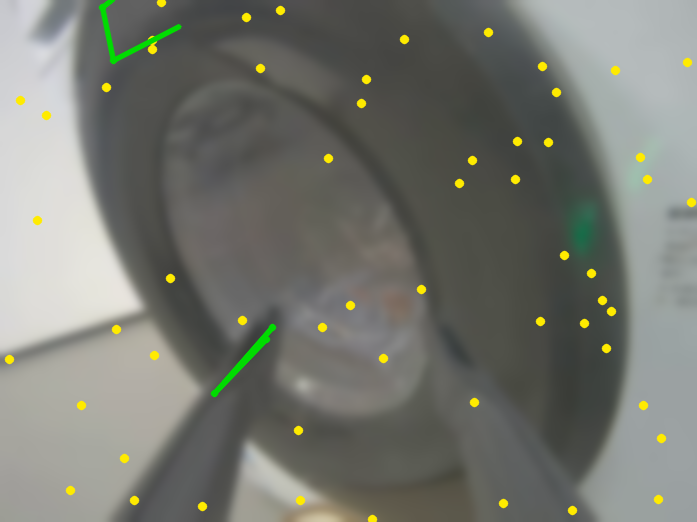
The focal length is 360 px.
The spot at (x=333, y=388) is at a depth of 37 cm.
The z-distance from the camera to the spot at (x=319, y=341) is 43 cm.
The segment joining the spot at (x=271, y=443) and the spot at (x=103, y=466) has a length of 72 cm.
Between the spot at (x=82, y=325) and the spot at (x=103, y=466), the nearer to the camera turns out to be the spot at (x=103, y=466).
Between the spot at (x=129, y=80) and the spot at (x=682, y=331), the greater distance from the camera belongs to the spot at (x=129, y=80).
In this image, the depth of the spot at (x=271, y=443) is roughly 38 cm.
